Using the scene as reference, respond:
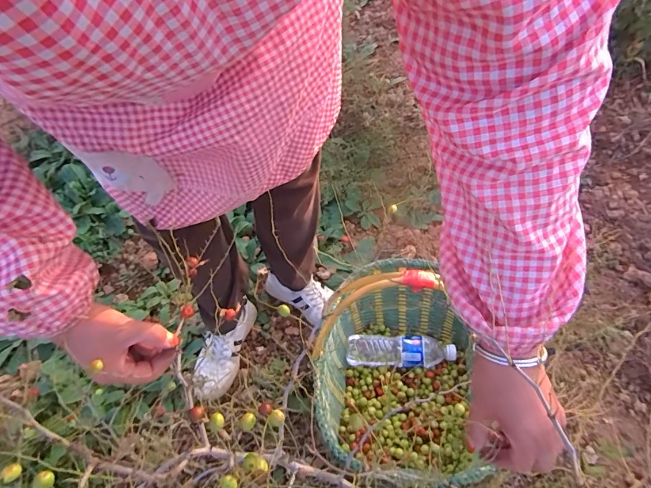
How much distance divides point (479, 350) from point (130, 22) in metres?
0.34

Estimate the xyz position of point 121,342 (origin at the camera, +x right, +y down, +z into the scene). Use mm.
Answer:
(-202, 98, 388)

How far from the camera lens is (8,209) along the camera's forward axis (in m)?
0.33

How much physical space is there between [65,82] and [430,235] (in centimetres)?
99.6

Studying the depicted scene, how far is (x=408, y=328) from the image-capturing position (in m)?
0.88

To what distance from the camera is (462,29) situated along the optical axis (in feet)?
0.71

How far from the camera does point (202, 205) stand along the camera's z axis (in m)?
0.59

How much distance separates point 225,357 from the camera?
873 mm

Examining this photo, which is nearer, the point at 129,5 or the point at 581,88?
the point at 129,5

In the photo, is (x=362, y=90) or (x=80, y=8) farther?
(x=362, y=90)

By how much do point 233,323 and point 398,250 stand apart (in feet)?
1.55

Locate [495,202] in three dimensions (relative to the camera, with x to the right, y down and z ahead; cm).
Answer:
(12.1, -2.9, 26.7)

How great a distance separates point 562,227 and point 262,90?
337 millimetres

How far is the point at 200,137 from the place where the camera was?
0.45 metres

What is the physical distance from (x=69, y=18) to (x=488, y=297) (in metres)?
0.31

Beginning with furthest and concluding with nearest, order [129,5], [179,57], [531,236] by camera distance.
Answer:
1. [531,236]
2. [179,57]
3. [129,5]

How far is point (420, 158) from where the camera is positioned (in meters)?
1.25

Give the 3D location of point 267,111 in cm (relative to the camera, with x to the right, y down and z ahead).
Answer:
(-6.8, -15.9, 46.3)

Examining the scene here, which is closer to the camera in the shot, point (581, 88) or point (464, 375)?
point (581, 88)

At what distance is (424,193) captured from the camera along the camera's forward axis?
1196 mm

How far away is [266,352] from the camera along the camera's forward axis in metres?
0.94

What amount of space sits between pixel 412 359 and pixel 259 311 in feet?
1.39

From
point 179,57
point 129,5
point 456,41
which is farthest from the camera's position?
point 456,41
